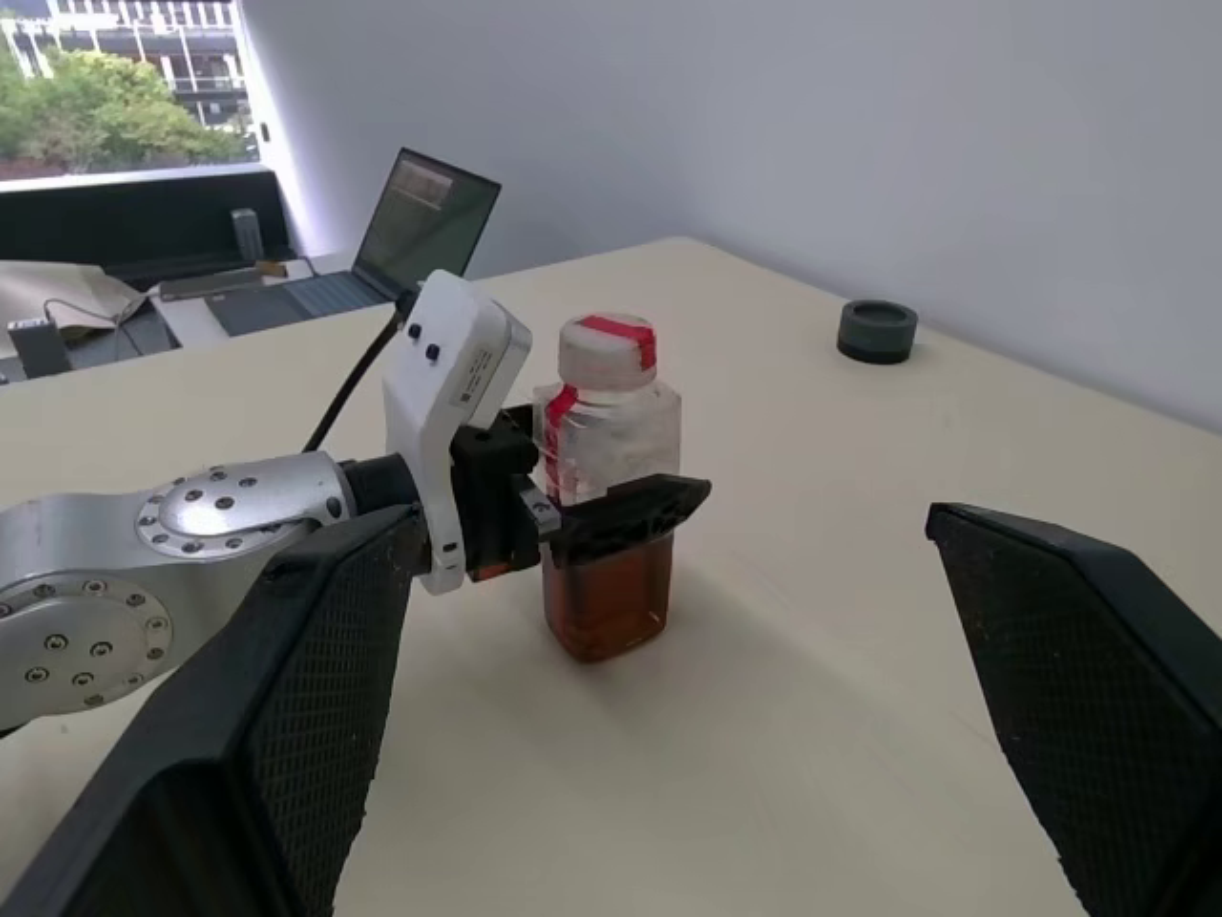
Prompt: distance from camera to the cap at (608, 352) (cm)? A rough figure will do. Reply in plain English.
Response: 28 cm, roughly.

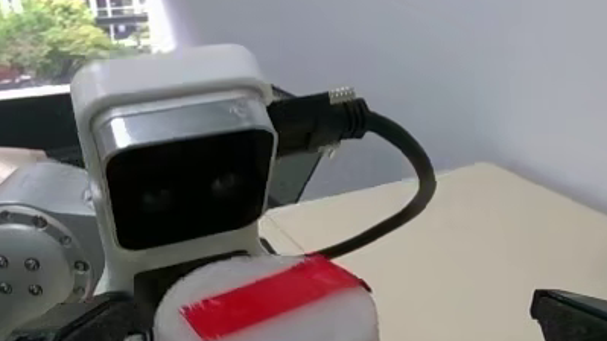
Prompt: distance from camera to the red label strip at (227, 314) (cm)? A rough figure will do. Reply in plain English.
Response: 10 cm, roughly.

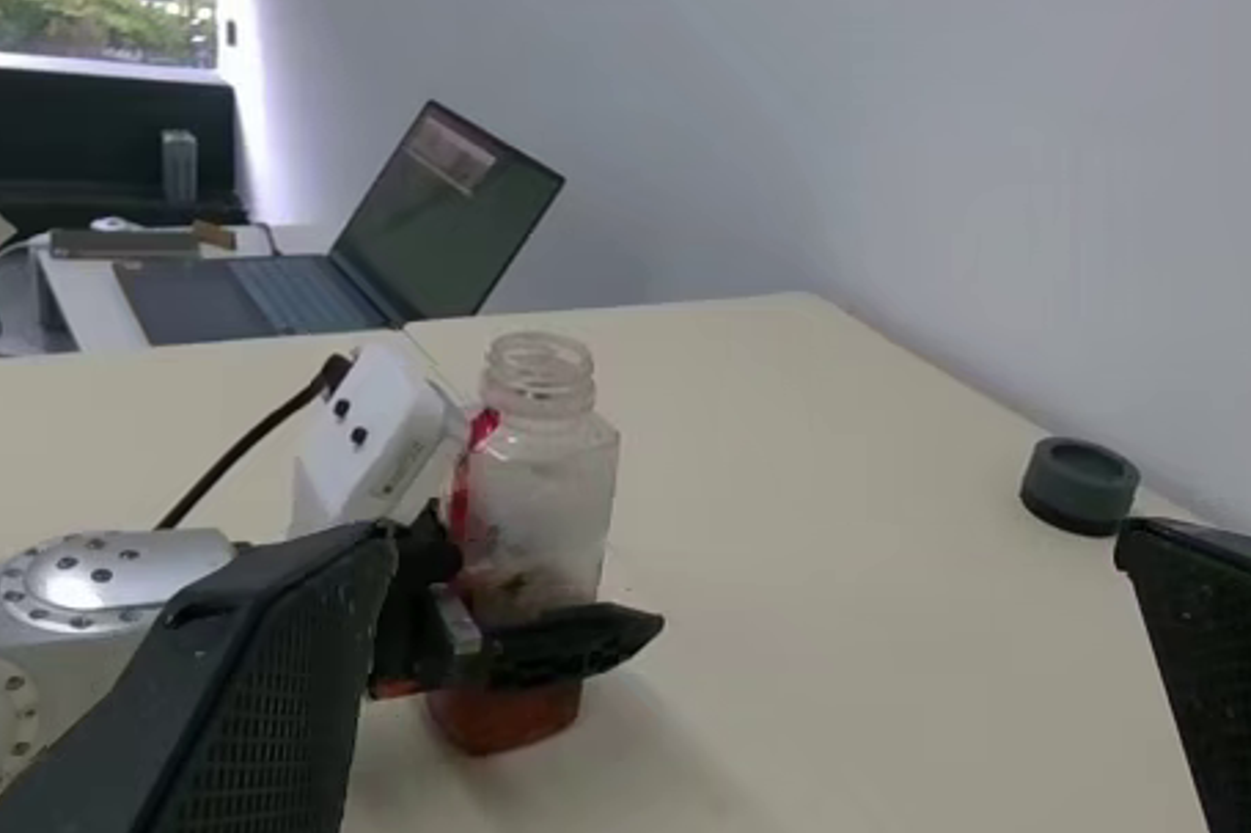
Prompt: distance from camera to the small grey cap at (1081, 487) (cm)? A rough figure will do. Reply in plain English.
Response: 60 cm, roughly.

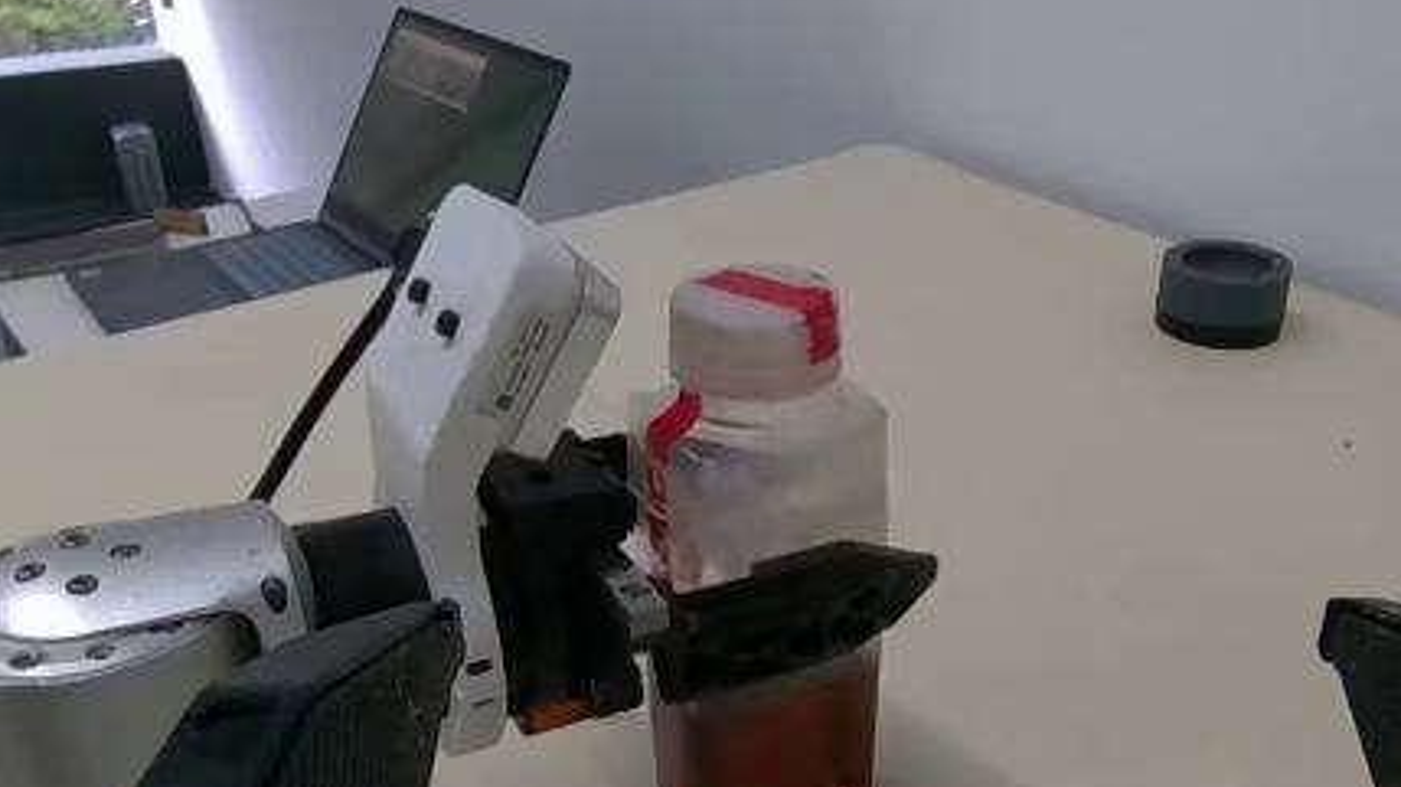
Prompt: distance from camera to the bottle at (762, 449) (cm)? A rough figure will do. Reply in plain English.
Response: 29 cm, roughly.

